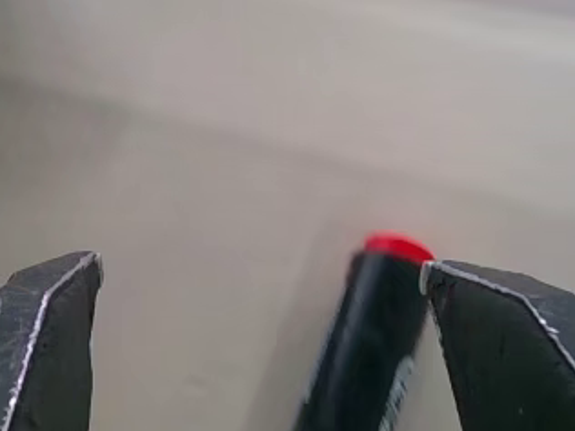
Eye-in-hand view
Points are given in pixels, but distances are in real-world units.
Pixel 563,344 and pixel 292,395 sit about 7.9cm from each other.
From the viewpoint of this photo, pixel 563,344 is 7.4cm away.
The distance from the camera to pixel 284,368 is 14.6cm.
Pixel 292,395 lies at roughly 14.5cm from the camera.
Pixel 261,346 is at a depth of 14.7cm.
